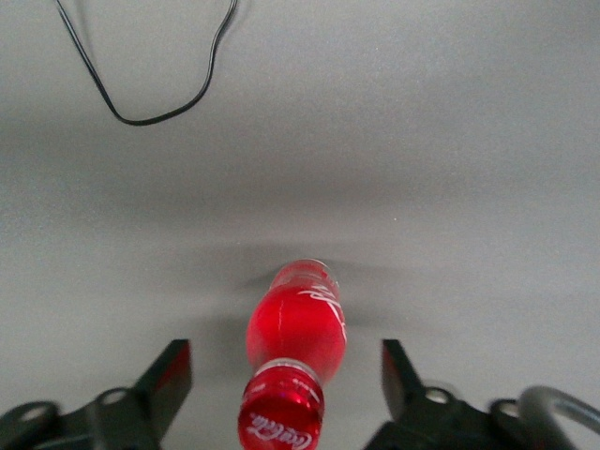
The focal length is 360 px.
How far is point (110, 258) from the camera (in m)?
0.272
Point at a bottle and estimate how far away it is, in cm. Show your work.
Pixel: (296, 327)
Opposite edges: (246, 351), (342, 360)
Apparent size = √((342 - 246)² + (360 - 351)²) = 96 px
Physical size ≈ 4.2 cm
Depth = focal length · physical size / apparent size = 360 · 4.2 / 96 = 15.8 cm
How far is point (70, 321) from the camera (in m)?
0.275
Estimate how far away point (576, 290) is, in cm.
26.5
